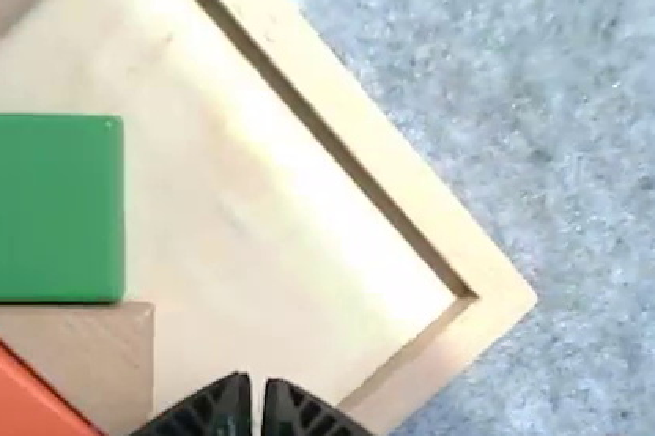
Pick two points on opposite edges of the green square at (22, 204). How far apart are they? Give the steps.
Actual size ≈ 3.5 cm
Opposite edges: (22, 116), (24, 301)
Apparent size = √((24 - 22)² + (301 - 116)²) = 185 px
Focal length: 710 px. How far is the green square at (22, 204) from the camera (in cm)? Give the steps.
Distance = focal length × actual size / apparent size = 710 × 3.5 / 185 = 13.4 cm
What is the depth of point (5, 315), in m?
0.137
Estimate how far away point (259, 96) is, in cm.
14.0
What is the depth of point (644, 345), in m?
0.163
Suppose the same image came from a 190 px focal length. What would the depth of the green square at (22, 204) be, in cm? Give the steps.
Distance = focal length × actual size / apparent size = 190 × 3.5 / 185 = 3.6 cm
